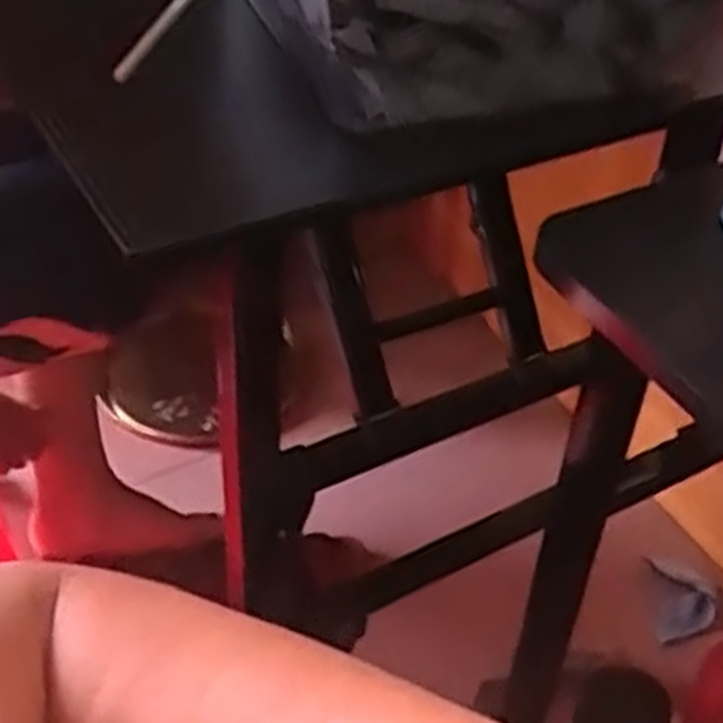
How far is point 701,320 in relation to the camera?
635mm

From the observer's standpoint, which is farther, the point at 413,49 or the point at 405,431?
the point at 405,431

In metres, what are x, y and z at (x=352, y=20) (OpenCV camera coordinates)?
(-0.004, -0.178, 0.561)

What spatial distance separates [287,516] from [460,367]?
173 mm

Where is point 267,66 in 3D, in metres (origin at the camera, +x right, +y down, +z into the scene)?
(-0.076, -0.243, 0.891)

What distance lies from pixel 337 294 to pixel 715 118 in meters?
0.287

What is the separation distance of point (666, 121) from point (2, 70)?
64.3 cm

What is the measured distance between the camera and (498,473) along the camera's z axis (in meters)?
1.351

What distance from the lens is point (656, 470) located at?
769 millimetres

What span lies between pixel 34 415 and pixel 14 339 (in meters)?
0.345

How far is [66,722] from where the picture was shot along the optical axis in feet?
0.911

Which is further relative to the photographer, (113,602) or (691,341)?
(691,341)

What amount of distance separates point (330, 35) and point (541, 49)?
127 mm

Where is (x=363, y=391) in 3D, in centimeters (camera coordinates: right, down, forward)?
(0.3, 2.3, 82.4)

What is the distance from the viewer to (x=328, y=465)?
76.1cm

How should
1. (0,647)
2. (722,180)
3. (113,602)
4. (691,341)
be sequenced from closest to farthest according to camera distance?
(0,647) < (113,602) < (722,180) < (691,341)

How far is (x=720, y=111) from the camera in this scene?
706 millimetres

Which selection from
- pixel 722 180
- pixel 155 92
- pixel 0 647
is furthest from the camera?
pixel 155 92

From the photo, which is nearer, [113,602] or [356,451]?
[113,602]

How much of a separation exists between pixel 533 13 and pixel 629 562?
88.8cm

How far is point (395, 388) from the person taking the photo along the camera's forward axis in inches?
31.11

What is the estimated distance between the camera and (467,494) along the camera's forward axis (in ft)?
4.430

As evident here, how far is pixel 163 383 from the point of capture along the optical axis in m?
1.561
